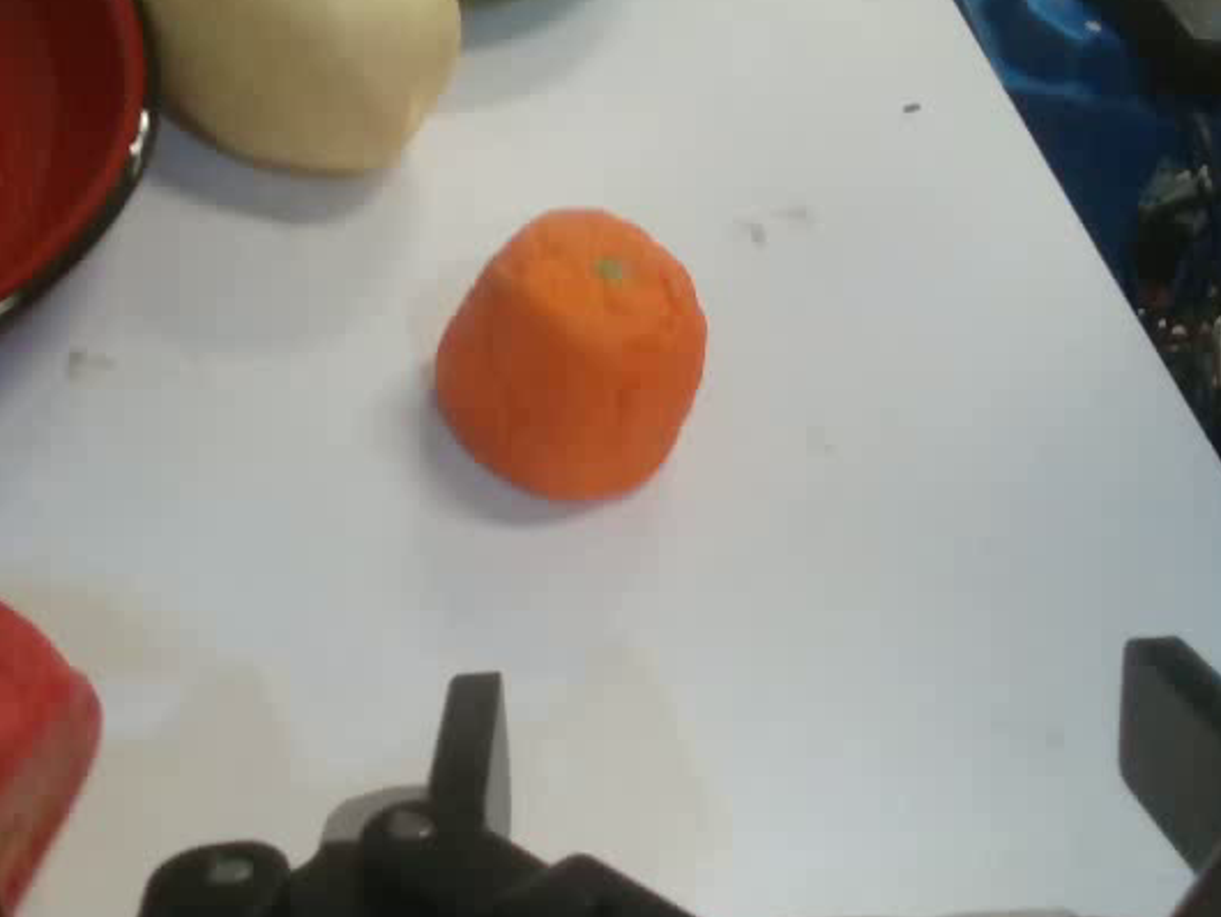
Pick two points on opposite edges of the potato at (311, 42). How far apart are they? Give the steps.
Physical size ≈ 7.9 cm
Endpoints: (153, 42), (459, 42)
Apparent size = 459 - 153 = 306 px
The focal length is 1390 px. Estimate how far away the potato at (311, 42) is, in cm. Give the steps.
Distance from the camera = focal length × physical size / apparent size = 1390 × 7.9 / 306 = 35.9 cm
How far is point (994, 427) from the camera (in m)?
0.40
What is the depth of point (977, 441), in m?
0.39
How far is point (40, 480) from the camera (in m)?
0.30
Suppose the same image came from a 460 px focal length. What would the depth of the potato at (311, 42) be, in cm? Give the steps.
Distance from the camera = focal length × physical size / apparent size = 460 × 7.9 / 306 = 11.9 cm
